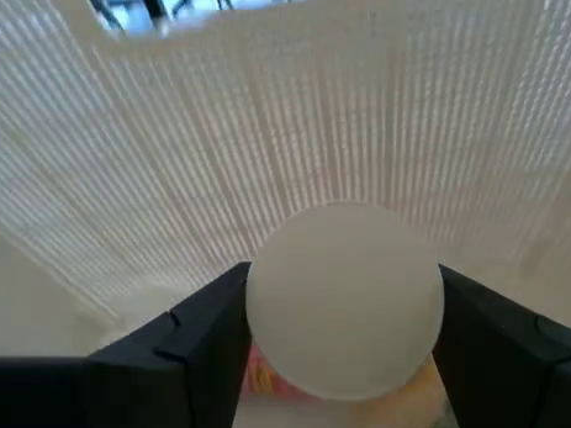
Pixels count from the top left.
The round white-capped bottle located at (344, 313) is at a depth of 89 millimeters.
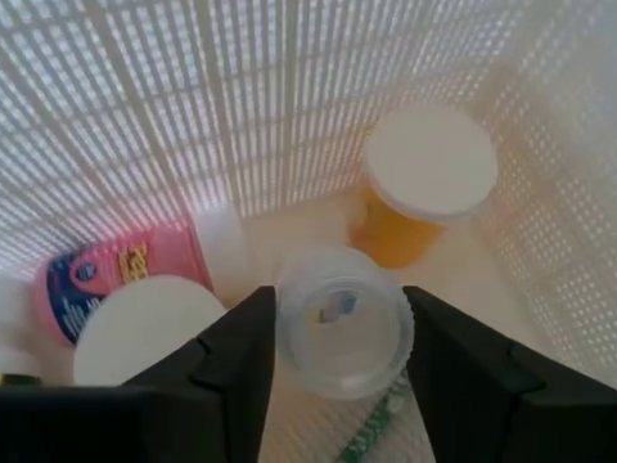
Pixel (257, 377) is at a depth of 82 millimeters.
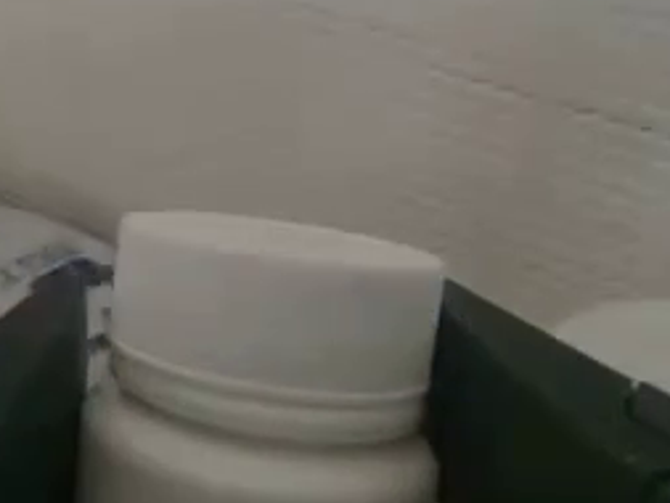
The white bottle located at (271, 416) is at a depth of 85 millimeters.
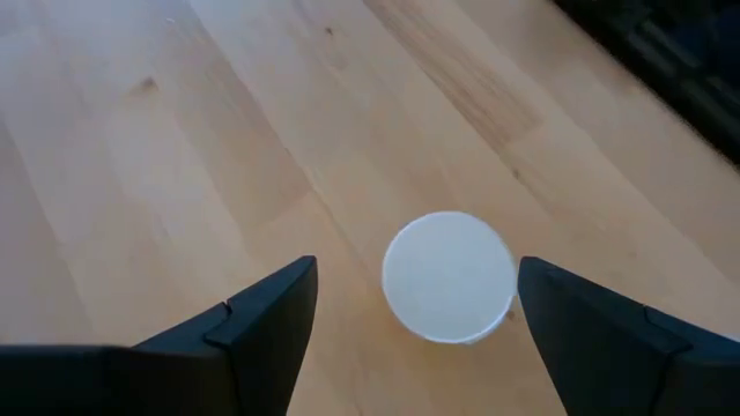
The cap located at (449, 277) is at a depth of 130 millimeters.
